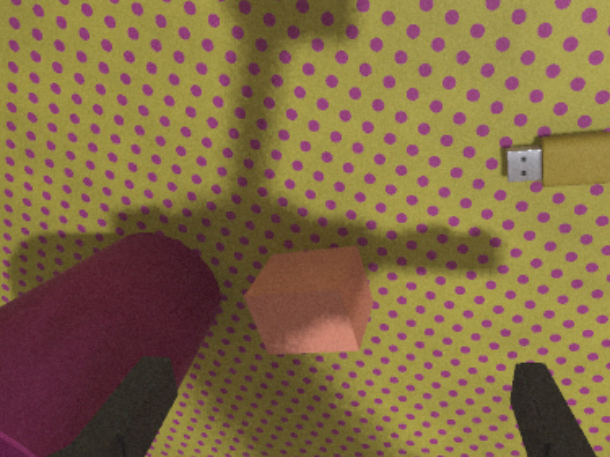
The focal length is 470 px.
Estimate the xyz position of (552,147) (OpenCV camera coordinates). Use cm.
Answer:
(8.5, -2.8, 14.9)

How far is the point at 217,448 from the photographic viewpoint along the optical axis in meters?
0.317

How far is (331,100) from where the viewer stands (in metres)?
0.176

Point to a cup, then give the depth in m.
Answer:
[33,369], 0.159 m

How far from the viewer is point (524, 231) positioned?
0.177 metres

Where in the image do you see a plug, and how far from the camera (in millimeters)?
(570, 160), 148 millimeters

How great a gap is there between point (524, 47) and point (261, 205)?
124 millimetres

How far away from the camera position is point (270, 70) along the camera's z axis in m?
0.179

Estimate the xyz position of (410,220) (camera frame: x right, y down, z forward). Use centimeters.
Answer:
(4.5, -0.3, 19.1)

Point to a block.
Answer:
[311,301]

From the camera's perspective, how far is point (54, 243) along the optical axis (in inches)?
10.39

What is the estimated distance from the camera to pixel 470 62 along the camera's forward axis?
0.153 metres

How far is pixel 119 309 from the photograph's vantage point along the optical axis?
190mm

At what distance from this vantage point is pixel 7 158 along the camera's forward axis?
0.799ft
